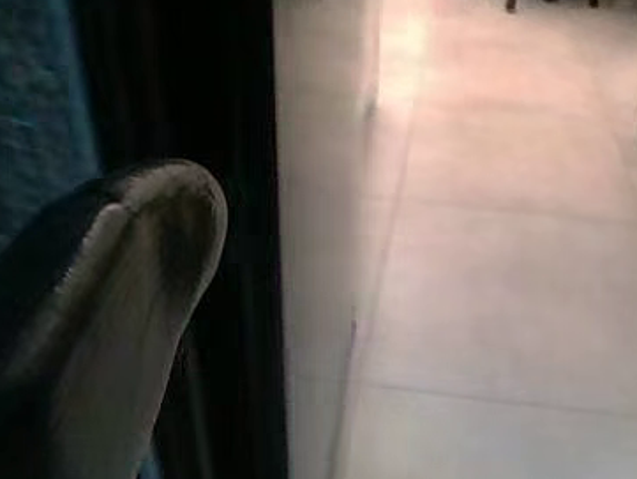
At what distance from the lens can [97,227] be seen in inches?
2.94

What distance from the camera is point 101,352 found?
71mm

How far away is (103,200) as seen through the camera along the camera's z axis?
0.259 feet

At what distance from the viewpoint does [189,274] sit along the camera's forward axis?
97 mm

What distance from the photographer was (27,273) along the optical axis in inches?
2.78

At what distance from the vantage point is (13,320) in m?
0.065
